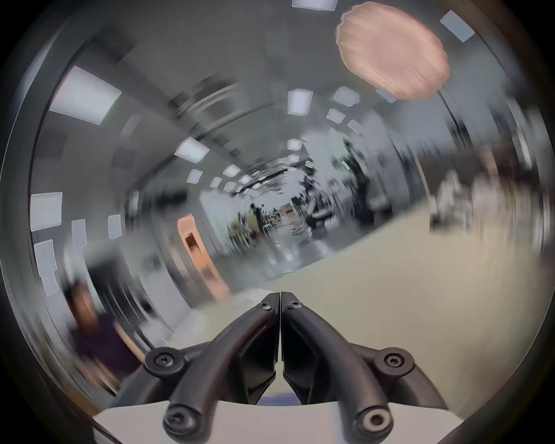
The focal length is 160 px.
Q: Estimate the camera's range to the point at column 308, row 305. [metres]
A: 0.593
Q: Guess how far the point at column 374, row 205 is from the lens. [metres]
A: 2.417
Q: Tell me how far into the scene the point at column 363, row 332 sits, measured from the camera. [metres]
A: 0.341
Q: Would you say the point at column 360, row 245 or the point at column 159, row 303 is farther from the camera?
A: point at column 159, row 303
Q: Can you estimate how far the point at column 159, row 303 is from the point at column 374, row 205 (metres)?
A: 3.643
Q: What's the distance from my viewpoint to the point at column 374, row 243 (metres)?
A: 0.772
